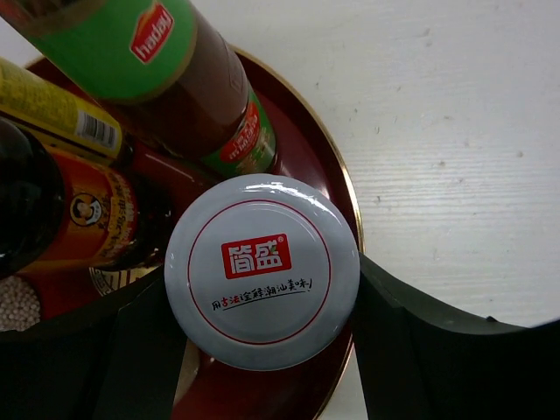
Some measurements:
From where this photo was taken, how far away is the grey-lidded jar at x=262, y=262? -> 10.0 centimeters
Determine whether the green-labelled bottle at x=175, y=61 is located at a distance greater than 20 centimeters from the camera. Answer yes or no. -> No
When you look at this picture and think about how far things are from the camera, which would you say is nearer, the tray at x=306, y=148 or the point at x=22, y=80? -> The point at x=22, y=80
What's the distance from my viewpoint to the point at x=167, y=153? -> 14.2 centimeters
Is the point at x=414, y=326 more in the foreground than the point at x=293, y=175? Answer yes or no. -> Yes
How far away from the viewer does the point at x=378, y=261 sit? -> 21.4 centimeters
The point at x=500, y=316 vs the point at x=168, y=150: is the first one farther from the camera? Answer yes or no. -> Yes
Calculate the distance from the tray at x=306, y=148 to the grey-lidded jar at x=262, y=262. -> 13.6 centimeters
